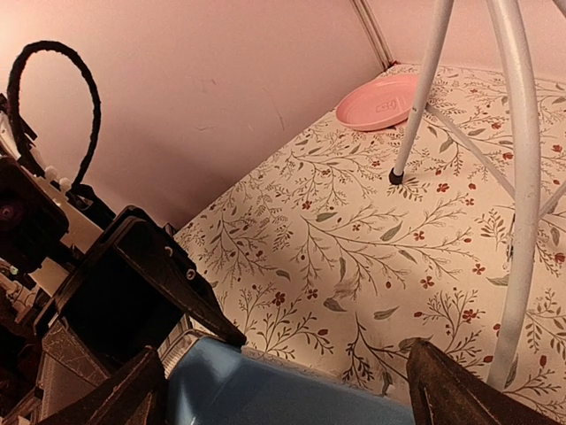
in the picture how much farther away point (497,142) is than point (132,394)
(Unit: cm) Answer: 27.0
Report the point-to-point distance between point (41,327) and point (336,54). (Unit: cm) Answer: 79.8
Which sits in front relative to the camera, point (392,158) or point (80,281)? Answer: point (80,281)
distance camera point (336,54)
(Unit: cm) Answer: 70.6
